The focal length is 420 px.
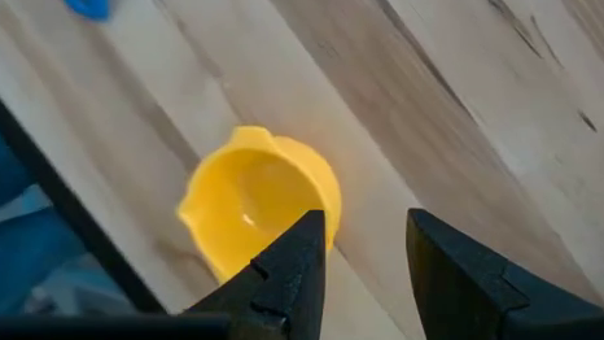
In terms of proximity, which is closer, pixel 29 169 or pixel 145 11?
pixel 145 11

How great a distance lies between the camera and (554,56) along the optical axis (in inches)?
6.63

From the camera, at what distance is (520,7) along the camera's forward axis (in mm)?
167

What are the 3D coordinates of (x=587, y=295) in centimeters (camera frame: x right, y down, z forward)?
(13.7, 6.0, 19.3)

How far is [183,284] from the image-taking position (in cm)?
27.6

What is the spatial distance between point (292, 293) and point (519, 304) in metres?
0.033

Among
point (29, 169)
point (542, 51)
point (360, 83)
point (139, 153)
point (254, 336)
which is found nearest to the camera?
point (254, 336)

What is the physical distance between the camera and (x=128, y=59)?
238 millimetres

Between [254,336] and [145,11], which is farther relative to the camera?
[145,11]

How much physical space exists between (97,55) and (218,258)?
0.452ft

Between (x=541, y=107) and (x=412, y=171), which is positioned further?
(x=412, y=171)

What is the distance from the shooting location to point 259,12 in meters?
0.205

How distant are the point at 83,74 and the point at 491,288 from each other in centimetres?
25.6

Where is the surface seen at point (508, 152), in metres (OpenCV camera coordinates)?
(0.095, -0.008, 0.186)

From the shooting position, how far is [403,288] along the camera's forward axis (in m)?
0.225

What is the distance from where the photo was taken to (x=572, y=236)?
0.616 ft

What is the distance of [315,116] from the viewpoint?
21.2 centimetres

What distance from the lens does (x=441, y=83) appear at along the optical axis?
7.36 inches

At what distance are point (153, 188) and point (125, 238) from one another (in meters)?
0.045

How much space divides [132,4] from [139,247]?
0.148m

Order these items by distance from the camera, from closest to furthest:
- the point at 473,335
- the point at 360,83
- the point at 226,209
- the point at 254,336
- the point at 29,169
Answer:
the point at 254,336, the point at 473,335, the point at 360,83, the point at 226,209, the point at 29,169

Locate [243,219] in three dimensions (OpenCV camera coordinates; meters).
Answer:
(-0.032, 0.027, 0.234)

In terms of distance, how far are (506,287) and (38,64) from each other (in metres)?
0.286
